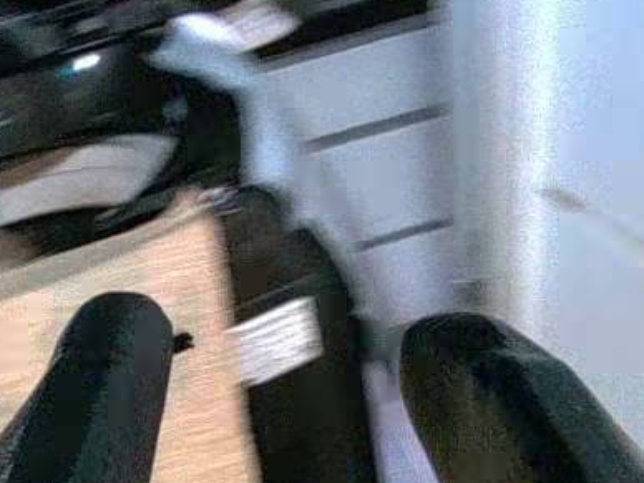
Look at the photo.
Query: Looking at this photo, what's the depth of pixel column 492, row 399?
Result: 7.9cm.
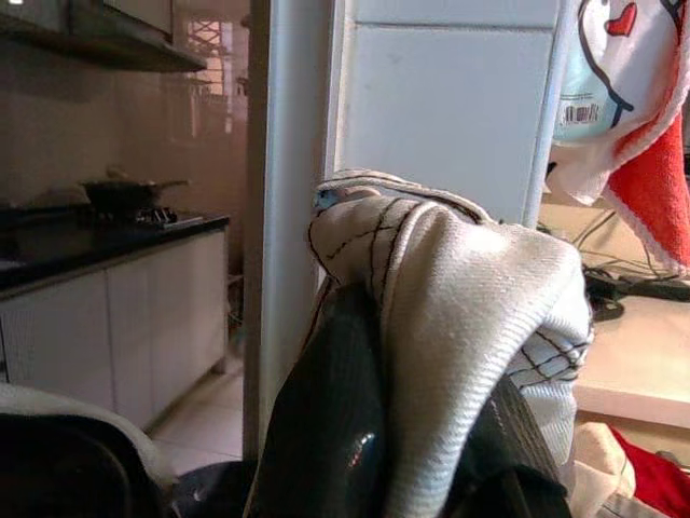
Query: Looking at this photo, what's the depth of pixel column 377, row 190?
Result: 10.5cm.
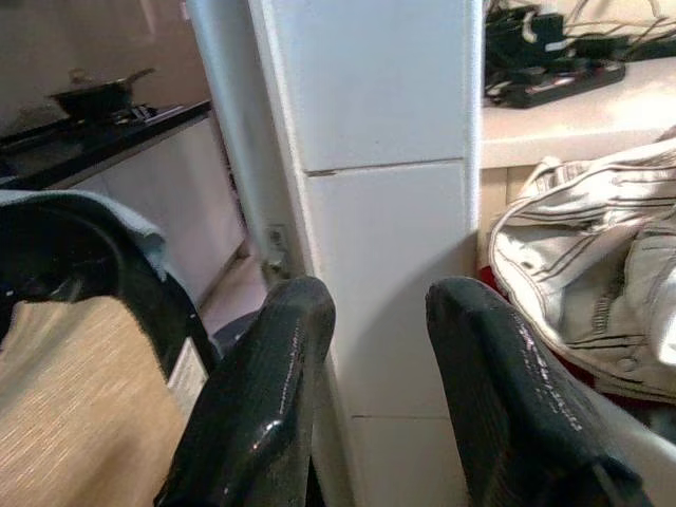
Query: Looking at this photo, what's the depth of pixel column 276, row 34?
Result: 28.0cm.
